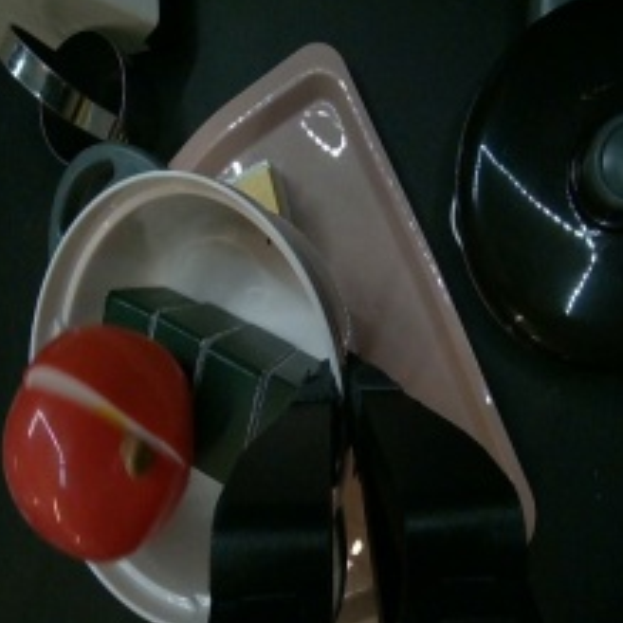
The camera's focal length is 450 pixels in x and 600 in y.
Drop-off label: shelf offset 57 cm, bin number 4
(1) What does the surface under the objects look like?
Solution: A dark, nearly black surface
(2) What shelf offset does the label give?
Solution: 57 cm
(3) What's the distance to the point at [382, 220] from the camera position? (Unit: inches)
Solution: 9.4 inches
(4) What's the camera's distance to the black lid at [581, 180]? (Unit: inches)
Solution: 7.1 inches
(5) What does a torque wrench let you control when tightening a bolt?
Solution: How much torque is applied
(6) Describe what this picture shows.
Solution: A gripper reaches over a pale bowl-like container holding a dark green block, with a shiny red round object beside it and a pink tray underneath.
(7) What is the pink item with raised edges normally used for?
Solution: Holding or serving things
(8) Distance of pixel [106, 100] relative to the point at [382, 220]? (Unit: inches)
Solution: 6.9 inches
